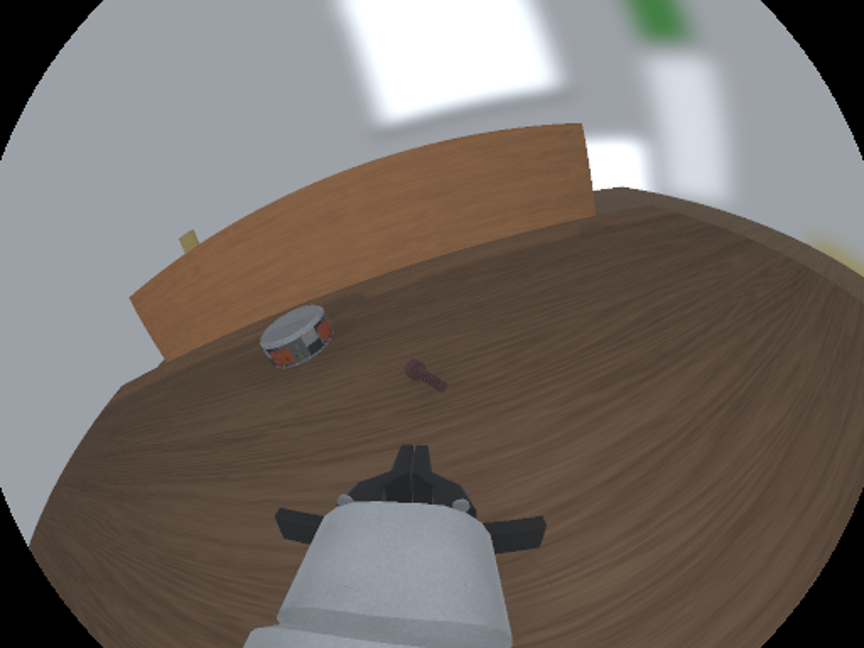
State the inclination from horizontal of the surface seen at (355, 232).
roughly 90°
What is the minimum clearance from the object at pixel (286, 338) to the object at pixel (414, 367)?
roughly 12.4 cm
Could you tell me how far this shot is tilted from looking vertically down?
roughly 60°
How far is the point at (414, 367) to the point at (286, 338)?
roughly 14.7 cm
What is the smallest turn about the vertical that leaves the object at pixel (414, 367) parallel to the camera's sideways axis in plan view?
roughly 50°
